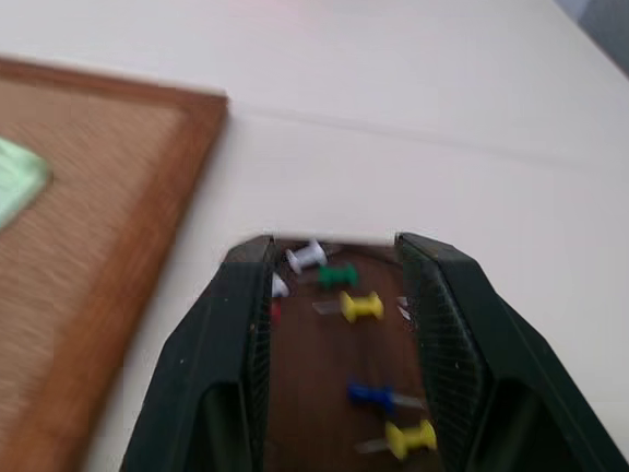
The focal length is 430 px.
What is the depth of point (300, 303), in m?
0.150
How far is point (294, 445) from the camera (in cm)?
12.1
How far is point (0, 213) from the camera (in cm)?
15.8
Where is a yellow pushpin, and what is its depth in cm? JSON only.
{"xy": [353, 307], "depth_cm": 14.9}
